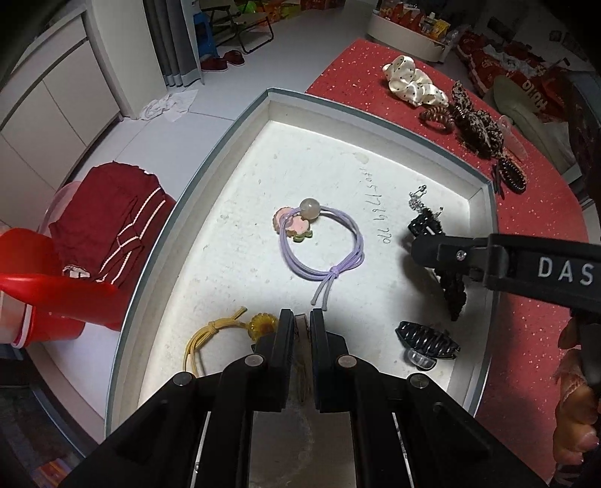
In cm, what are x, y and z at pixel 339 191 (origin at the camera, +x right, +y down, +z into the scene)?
(2.6, -4.7, 16.0)

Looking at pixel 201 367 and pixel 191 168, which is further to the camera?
pixel 191 168

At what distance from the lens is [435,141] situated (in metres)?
0.202

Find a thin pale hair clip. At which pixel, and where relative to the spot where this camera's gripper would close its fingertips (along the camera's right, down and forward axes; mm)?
[301,330], offset (-1, 5, -9)

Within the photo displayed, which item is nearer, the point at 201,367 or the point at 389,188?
the point at 201,367

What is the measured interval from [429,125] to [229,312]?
27.9 centimetres

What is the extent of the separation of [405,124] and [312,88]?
0.109 meters

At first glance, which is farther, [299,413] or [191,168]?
[191,168]

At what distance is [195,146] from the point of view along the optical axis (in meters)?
0.843

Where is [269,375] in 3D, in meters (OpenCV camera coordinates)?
(-0.012, 0.042, 0.074)

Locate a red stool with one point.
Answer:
[56,293]

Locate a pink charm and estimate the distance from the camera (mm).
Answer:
[297,225], 144 mm

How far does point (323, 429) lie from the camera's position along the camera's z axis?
11.1cm

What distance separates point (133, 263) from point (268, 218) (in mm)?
407

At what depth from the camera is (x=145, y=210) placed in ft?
1.316

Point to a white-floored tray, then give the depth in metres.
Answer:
[210,165], 0.130 metres

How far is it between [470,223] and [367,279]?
0.392 ft

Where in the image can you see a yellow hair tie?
(210, 334)

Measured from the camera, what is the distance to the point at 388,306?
138mm

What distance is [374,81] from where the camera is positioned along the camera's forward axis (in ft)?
0.758

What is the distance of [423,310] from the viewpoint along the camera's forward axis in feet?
0.458

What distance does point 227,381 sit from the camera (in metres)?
0.064
